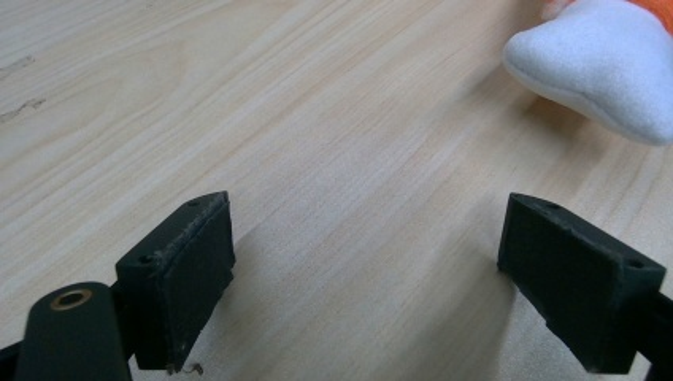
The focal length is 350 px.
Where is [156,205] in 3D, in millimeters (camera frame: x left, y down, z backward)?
(60, 5, -115)

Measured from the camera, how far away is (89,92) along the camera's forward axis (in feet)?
0.450

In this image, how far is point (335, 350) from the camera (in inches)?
3.73

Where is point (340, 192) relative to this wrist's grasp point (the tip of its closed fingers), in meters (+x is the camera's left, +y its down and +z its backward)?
(0.008, -0.007, -0.003)

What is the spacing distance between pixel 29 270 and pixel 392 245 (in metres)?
0.112

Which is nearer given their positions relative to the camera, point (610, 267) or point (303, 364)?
point (610, 267)

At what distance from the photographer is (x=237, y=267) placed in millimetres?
105

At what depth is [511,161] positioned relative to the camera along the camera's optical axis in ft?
0.401

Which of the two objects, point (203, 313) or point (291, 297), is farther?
point (291, 297)

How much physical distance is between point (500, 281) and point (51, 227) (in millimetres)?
143

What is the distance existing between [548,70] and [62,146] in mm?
167

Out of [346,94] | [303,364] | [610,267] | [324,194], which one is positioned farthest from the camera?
[346,94]

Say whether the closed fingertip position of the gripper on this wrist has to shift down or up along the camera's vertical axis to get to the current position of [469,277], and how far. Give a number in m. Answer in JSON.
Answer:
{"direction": "down", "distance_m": 0.019}

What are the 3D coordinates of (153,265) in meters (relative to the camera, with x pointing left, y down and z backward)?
(0.031, 0.013, -0.058)

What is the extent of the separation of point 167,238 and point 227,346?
0.147 ft

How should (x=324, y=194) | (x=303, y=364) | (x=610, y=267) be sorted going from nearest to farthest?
(x=610, y=267) < (x=303, y=364) < (x=324, y=194)

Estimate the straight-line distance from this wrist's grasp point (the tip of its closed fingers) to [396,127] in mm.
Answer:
37

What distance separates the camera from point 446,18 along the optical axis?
0.158 m

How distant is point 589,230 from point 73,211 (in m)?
0.146

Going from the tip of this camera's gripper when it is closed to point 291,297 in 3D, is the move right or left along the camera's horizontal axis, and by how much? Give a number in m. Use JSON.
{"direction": "left", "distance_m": 0.023}

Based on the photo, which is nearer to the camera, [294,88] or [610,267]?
[610,267]

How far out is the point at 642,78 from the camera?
9.3cm

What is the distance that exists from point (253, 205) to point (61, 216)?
6.3 centimetres

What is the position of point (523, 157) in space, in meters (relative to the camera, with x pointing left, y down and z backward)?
(-0.067, -0.012, -0.123)

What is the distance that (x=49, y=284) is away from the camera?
4.05 inches

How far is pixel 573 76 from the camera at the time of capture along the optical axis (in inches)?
3.94

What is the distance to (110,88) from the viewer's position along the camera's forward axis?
5.45 inches
